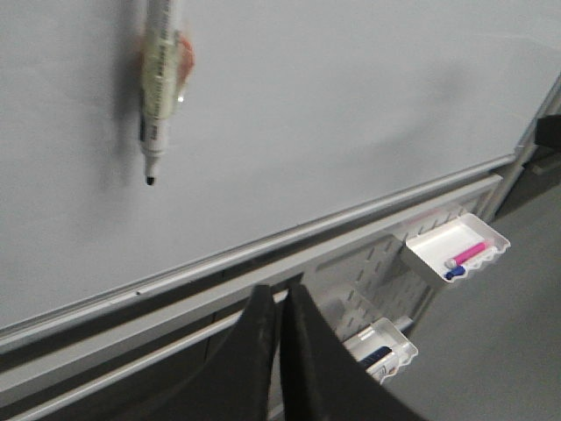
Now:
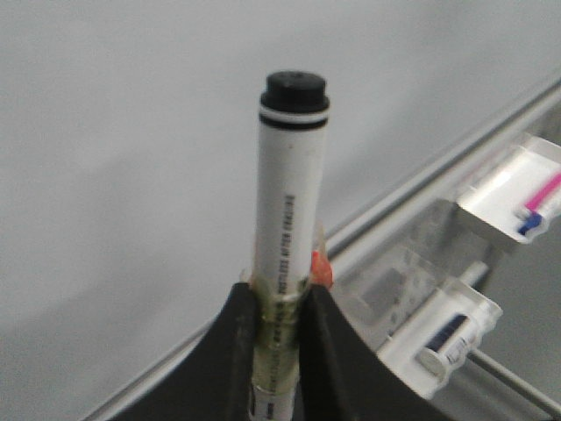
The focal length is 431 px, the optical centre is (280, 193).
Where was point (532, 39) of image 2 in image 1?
[480, 129]
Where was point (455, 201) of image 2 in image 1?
[404, 240]
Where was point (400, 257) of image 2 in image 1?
[355, 272]
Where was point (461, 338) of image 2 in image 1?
[383, 366]
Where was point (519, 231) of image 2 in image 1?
[447, 276]
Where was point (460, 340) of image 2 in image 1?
[382, 368]
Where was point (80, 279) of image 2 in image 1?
[194, 169]
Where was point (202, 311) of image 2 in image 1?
[234, 236]
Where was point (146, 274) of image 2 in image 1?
[223, 187]
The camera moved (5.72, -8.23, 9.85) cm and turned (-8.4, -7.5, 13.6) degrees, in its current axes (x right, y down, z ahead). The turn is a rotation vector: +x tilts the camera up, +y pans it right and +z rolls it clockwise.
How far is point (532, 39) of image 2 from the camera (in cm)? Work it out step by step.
In image 1: (480, 129)
Lens distortion: small
Corrected for the turn = (480, 129) rotated by (8.4, 7.5, -13.6) degrees = (532, -3)
Parallax in y = -3 - 39 = -42 px
Pixels from centre = -3 - 193 = -196 px
Depth = (focal length * move down - pixels from centre * move ahead) / parallax = (431 * (-8.23) - (-196) * 9.85) / (-42) = (-3547.13 - (-1930.6)) / (-42) = -1616.53 / (-42) = 38.5 cm
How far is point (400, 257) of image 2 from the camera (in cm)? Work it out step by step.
In image 1: (355, 272)
Lens distortion: small
Corrected for the turn = (355, 272) rotated by (8.4, 7.5, -13.6) degrees = (423, 183)
Parallax in y = 183 - 257 = -74 px
Pixels from centre = 183 - 193 = -10 px
Depth = (focal length * move down - pixels from centre * move ahead) / parallax = (431 * (-8.23) - (-10) * 9.85) / (-74) = (-3547.13 - (-98.5)) / (-74) = -3448.63 / (-74) = 46.6 cm
